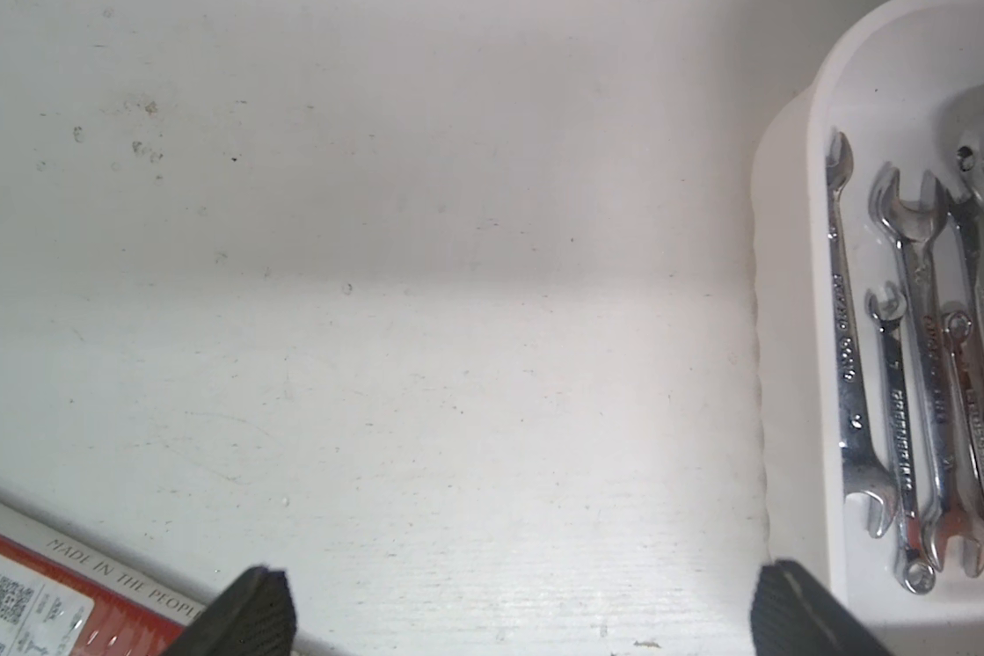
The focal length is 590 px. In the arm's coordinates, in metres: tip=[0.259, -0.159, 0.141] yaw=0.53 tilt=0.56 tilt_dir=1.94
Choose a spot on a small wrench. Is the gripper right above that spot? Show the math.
Small wrench: at (915, 573)
Spot straight below the gripper: (497, 428)
Gap right in the picture ≈ 0.166 m
Gap up in the picture ≈ -0.057 m
Picture right, in the arm's axes = (cos(yaw), sin(yaw)) = (cos(0.53), sin(0.53)) = (0.863, 0.506)
Picture up, in the arm's axes = (-sin(yaw), cos(yaw)) = (-0.506, 0.863)
Move = gap right × picture right + gap up × picture up = 0.166 × (0.863, 0.506) + (-0.057) × (-0.506, 0.863) = (0.172, 0.035) m
Target = tip + move = (0.259, -0.159) + (0.172, 0.035) = (0.431, -0.124) m
Length of the move = √(0.172² + 0.035²) = 0.176 m
Lined up (within 0.02 m)? 0.176 ≥ 0.02, so no
